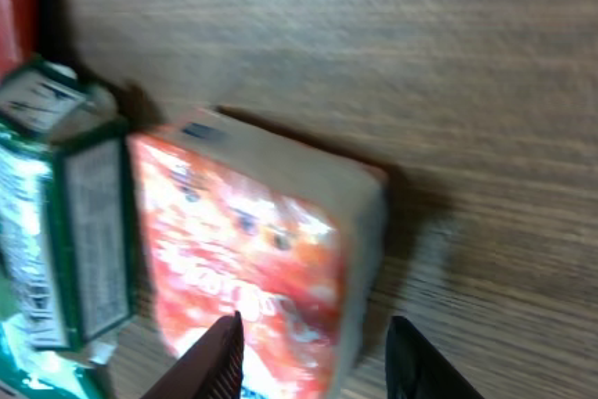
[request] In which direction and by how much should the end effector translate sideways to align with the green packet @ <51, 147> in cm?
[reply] left 6.9
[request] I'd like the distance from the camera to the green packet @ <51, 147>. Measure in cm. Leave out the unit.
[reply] 11.8
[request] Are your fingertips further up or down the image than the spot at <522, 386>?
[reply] up
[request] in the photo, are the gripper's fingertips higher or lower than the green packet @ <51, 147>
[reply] lower
